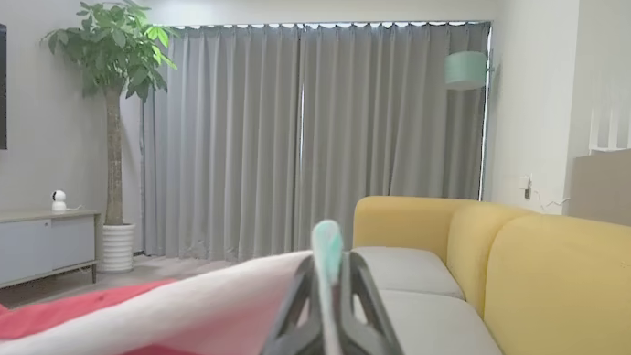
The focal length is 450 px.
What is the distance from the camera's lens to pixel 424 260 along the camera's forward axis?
7.847 feet

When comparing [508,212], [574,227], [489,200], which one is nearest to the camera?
[574,227]

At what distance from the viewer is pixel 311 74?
158.18 inches

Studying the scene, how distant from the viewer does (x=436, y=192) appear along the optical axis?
3761 mm

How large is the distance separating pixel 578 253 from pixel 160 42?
11.220 feet

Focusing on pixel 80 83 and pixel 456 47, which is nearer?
pixel 80 83

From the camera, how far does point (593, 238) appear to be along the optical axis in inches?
34.73

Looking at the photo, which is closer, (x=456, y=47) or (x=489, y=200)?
(x=489, y=200)

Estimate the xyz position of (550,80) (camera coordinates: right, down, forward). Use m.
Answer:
(1.069, -0.436, 2.070)

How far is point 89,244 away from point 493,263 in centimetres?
260.9

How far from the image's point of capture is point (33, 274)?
2532 millimetres

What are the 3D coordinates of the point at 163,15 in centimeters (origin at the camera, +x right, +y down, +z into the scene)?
(-136.6, -144.6, 427.0)

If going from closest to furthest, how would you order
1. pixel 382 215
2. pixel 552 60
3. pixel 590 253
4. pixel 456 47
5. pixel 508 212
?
pixel 590 253
pixel 508 212
pixel 552 60
pixel 382 215
pixel 456 47

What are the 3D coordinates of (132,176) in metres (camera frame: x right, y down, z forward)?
(-1.602, -0.004, 4.011)

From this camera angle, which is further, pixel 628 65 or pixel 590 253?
pixel 628 65

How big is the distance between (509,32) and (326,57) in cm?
152.2

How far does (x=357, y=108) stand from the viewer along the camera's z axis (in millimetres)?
3932

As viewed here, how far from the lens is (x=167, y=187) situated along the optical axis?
4.201 meters

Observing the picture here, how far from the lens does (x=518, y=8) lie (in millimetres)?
2831

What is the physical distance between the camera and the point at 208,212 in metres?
4.117

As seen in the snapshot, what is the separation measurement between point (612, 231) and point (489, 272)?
2.199ft

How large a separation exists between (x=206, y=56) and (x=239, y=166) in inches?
40.44

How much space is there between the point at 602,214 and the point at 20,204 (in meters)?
3.192
